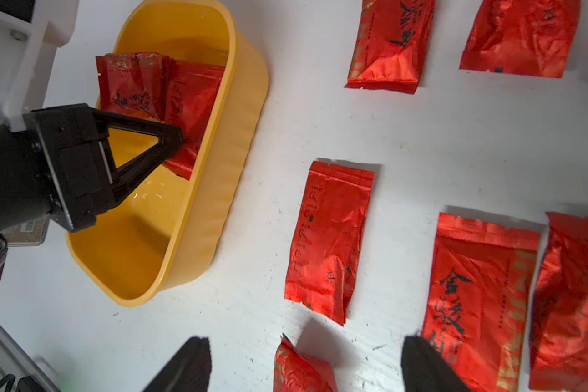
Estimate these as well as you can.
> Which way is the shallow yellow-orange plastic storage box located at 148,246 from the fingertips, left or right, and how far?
Best guess: 16.4 centimeters to the left.
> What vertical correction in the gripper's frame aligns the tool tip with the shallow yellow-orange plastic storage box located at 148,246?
Go 11.7 centimeters down.
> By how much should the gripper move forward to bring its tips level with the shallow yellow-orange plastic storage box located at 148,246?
19.3 centimeters in the pointing direction.
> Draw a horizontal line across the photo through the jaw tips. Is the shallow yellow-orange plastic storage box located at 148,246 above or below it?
In the photo, the shallow yellow-orange plastic storage box located at 148,246 is above the jaw tips.
